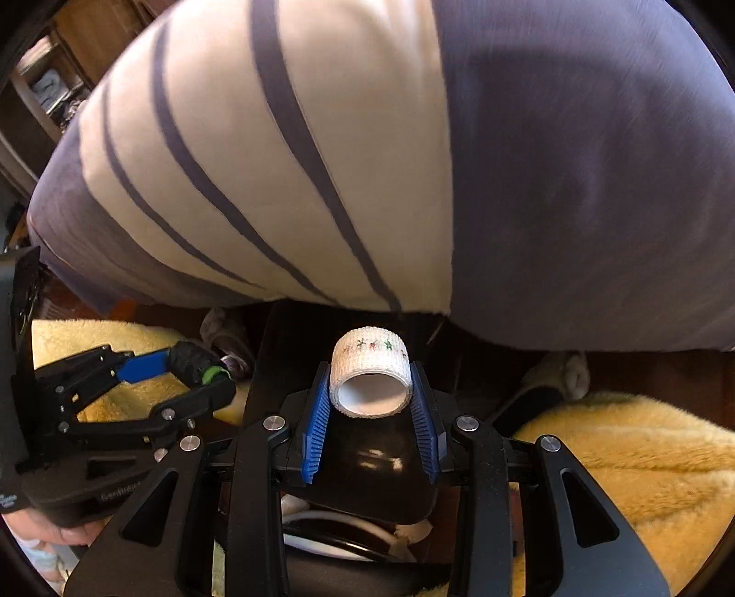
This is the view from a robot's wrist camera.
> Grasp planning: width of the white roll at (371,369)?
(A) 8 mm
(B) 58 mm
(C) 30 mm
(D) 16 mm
(C) 30 mm
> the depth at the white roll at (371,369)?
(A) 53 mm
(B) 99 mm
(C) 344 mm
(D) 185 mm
(B) 99 mm
